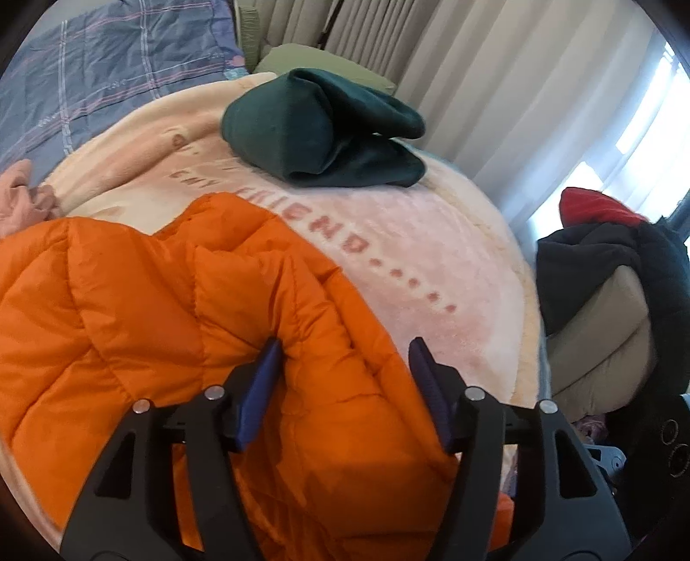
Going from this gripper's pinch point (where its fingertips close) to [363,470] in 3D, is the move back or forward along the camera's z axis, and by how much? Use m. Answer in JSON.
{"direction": "back", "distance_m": 0.058}

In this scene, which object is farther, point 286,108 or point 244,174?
point 244,174

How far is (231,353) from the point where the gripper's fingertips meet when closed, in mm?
57

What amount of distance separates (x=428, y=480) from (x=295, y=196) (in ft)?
0.88

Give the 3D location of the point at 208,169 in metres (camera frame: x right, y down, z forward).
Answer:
(-0.202, -0.157, 0.328)

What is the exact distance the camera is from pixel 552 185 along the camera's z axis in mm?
644

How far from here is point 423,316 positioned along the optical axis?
8.81 inches

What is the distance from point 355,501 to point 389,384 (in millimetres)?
49

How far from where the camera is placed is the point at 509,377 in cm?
22.3

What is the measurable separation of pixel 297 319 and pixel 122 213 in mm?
259

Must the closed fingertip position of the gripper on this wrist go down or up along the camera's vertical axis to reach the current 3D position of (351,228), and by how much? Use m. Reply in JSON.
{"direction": "up", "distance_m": 0.082}

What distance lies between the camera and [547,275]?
1.468 feet

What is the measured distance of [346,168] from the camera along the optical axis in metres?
0.29

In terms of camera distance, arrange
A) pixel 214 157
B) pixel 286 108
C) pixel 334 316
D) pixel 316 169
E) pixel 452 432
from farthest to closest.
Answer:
1. pixel 214 157
2. pixel 316 169
3. pixel 286 108
4. pixel 334 316
5. pixel 452 432

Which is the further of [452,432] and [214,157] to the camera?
[214,157]

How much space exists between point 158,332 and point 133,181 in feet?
1.17

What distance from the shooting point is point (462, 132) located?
2.556 ft

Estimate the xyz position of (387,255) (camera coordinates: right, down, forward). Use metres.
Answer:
(0.039, -0.020, 0.249)

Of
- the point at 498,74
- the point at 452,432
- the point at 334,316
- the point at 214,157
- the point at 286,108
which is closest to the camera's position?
the point at 452,432

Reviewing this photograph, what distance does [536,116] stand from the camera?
0.57 m

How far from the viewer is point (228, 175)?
0.31m

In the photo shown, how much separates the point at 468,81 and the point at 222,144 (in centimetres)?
81.4

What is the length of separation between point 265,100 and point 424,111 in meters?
0.81

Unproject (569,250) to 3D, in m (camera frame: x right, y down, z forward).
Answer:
(0.460, -0.052, 0.395)

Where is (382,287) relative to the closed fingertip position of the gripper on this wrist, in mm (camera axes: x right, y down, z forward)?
(32, -25, 98)

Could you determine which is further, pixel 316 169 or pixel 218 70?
pixel 218 70

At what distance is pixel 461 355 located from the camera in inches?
8.50
